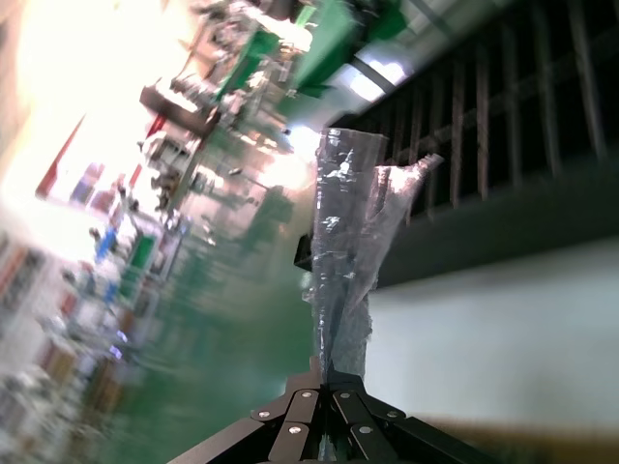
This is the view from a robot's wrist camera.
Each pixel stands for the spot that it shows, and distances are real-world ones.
### Can you measure the spot at (195, 430) to the spot at (569, 166)?
342 centimetres.

### What's the straight distance from the spot at (238, 22) over to the spot at (37, 78)?
339 centimetres.

### Now determine: the spot at (569, 166) or the spot at (239, 45), which is farther from the camera?
The spot at (239, 45).

